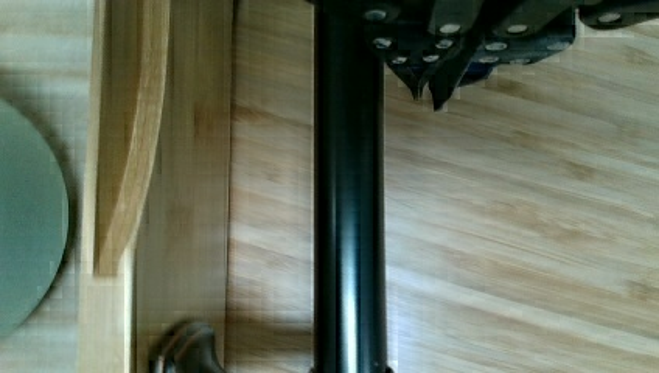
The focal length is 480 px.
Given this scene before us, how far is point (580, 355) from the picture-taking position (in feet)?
0.681

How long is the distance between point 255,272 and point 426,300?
0.250 ft

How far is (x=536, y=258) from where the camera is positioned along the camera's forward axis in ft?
0.696

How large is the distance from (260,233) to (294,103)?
2.39 inches

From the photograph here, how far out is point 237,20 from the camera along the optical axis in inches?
8.72

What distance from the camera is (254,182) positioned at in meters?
0.214

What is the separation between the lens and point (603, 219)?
214mm

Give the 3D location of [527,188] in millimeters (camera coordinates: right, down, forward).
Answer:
(86, 3, 215)

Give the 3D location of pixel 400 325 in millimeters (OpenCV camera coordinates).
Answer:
(28, 63, 210)

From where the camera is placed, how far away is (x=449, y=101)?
0.219m

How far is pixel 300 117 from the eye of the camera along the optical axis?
21.7 cm

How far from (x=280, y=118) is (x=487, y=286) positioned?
11.8 centimetres

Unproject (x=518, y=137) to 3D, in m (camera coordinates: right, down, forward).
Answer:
(0.082, -0.020, 0.218)

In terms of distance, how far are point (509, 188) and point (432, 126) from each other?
44mm

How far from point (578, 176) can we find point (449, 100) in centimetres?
6.7

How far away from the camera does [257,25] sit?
22.1 centimetres

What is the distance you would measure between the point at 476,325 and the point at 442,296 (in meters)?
0.019

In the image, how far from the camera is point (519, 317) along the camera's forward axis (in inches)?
8.25
